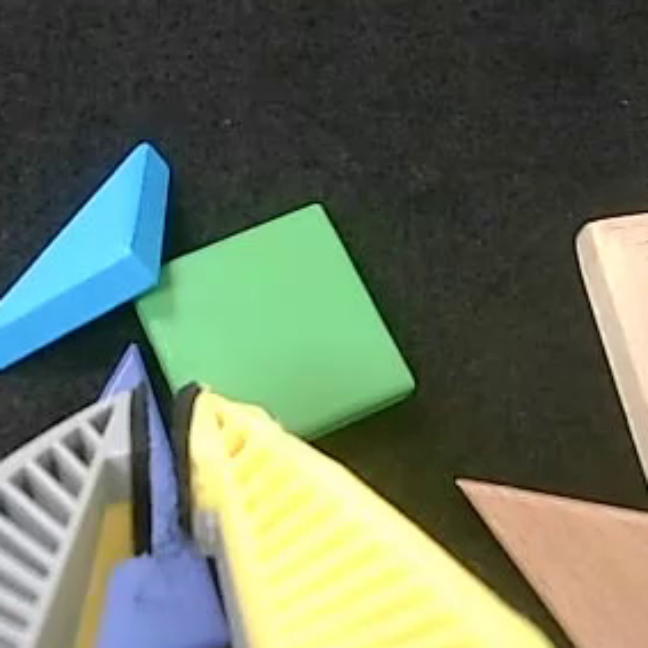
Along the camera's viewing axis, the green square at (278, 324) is 16.7 centimeters out.
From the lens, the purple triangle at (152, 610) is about 14.9 centimeters away.
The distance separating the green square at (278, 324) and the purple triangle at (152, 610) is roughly 4.8 centimeters.
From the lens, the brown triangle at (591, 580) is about 15.6 centimeters away.
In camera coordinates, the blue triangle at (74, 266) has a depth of 16.5 centimeters.
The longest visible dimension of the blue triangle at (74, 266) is 3.9 centimeters.
